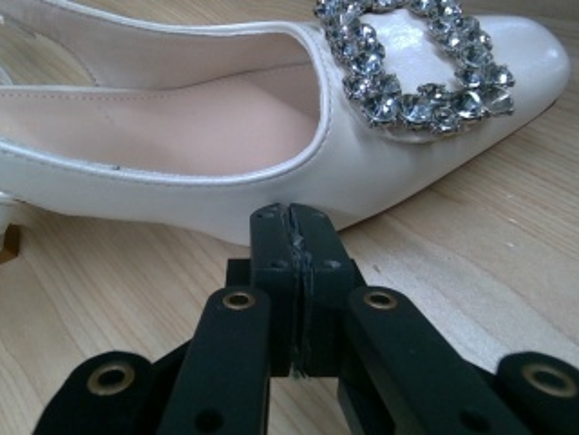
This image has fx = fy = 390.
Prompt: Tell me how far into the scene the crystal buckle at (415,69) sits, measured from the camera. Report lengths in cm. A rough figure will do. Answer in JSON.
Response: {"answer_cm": 11}

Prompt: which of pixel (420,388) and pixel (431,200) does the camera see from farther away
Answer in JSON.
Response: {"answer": "pixel (431,200)"}

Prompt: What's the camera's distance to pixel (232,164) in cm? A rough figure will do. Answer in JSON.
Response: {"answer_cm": 14}

